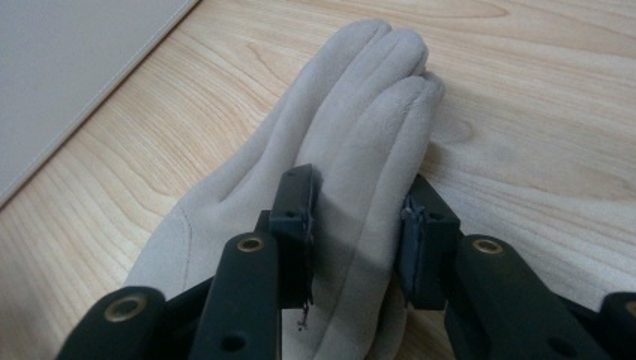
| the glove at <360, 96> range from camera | 10 centimetres. |
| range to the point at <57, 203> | 19 centimetres. |
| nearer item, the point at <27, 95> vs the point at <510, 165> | The point at <510, 165>. |
